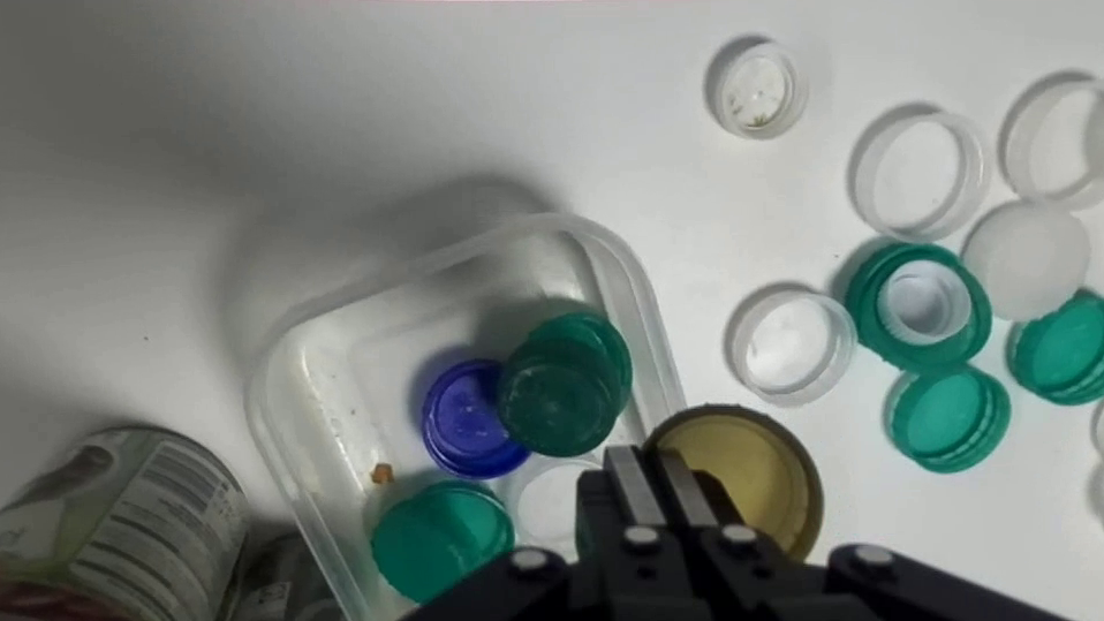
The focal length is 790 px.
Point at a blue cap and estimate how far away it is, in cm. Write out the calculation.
Pixel: (475, 449)
Edge pixels: (450, 368), (487, 478)
Apparent size = sqrt((487 - 450)**2 + (478 - 368)**2) = 116 px
Real size ~ 4.0 cm
Distance = focal length * real size / apparent size = 790 * 4.0 / 116 = 27.2 cm
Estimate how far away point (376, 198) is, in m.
0.244
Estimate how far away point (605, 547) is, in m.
0.123
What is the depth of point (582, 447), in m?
0.248
